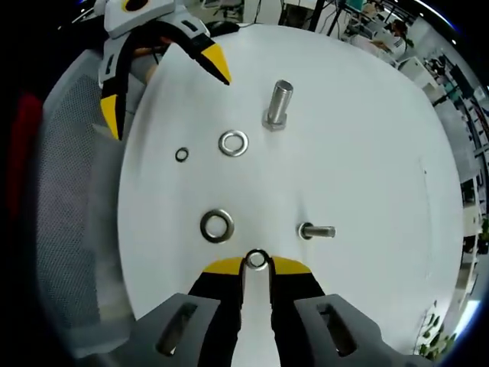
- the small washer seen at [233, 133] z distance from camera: 18.8 centimetres
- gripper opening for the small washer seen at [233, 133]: 3.4 centimetres
